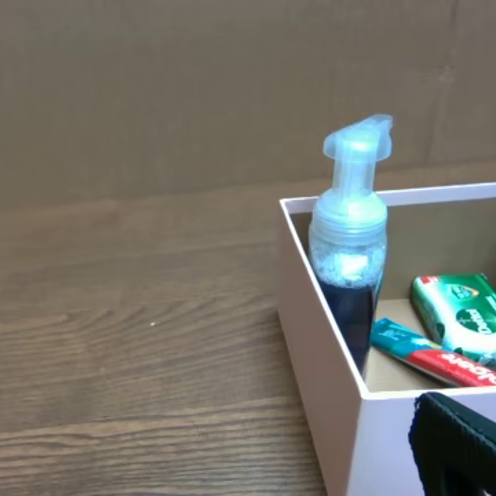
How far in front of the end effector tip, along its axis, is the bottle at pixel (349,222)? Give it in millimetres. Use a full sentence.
The bottle at pixel (349,222) lies ahead of the gripper tips, along the gripper axis, by 162 millimetres.
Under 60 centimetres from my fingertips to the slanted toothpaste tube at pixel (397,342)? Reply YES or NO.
YES
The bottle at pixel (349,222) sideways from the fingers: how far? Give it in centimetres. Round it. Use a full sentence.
The side-to-side move that centers the gripper on the bottle at pixel (349,222) is 9 centimetres right.
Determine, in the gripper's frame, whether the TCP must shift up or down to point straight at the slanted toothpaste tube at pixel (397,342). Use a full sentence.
To aim directly at the slanted toothpaste tube at pixel (397,342), the end effector must shift, in its own frame, down.
